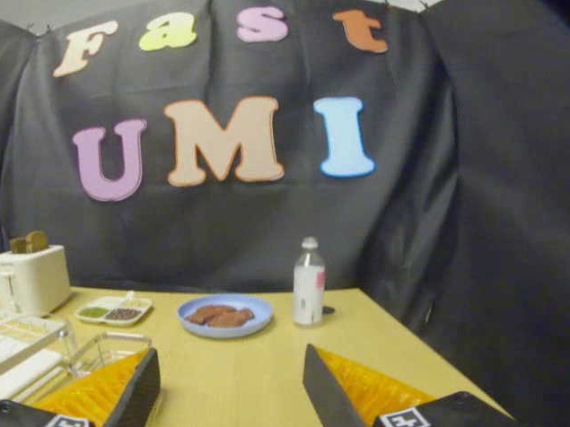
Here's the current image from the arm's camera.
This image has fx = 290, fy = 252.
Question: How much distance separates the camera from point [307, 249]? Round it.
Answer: 55 centimetres.

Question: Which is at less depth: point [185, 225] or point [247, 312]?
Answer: Point [247, 312].

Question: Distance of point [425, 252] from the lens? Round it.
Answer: 83 centimetres.

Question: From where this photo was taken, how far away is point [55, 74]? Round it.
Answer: 82 centimetres.

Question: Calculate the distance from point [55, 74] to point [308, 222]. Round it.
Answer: 125 centimetres.

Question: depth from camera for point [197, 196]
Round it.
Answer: 89 centimetres.

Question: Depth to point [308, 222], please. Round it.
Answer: 89 centimetres.

